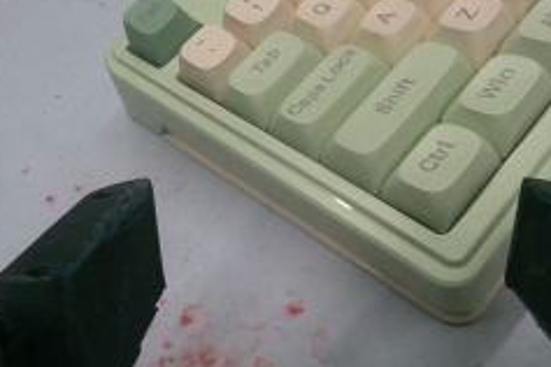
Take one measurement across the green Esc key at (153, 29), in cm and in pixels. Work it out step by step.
Actual size ≈ 1.9 cm
Opposite edges: (133, 52), (175, 5)
Size in the image = sqrt((175 - 133)^2 + (52 - 5)^2) = 63 px
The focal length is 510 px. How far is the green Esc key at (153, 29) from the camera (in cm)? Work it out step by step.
Distance = focal length * actual size / size in the image = 510 * 1.9 / 63 = 15.4 cm
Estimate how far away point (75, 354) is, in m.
0.07
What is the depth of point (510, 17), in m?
0.12
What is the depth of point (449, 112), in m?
0.12
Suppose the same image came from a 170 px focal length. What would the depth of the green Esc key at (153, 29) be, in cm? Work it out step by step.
Distance = focal length * actual size / size in the image = 170 * 1.9 / 63 = 5.1 cm
